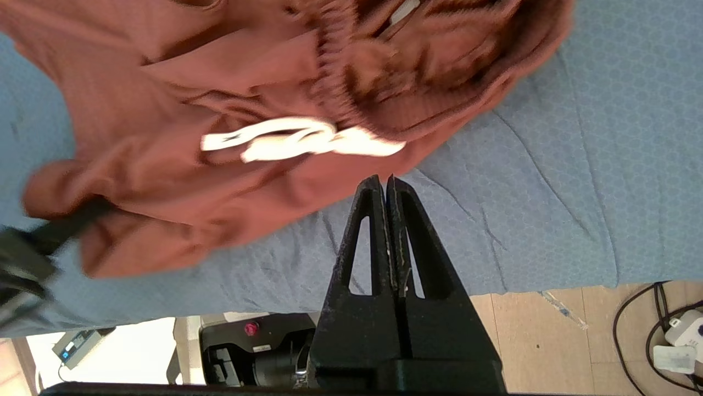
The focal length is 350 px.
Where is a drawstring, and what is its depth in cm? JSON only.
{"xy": [302, 140], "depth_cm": 26.0}
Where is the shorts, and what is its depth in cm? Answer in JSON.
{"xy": [165, 165], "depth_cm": 29.8}
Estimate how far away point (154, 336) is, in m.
1.146
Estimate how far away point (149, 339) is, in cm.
115.0
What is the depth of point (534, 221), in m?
0.283
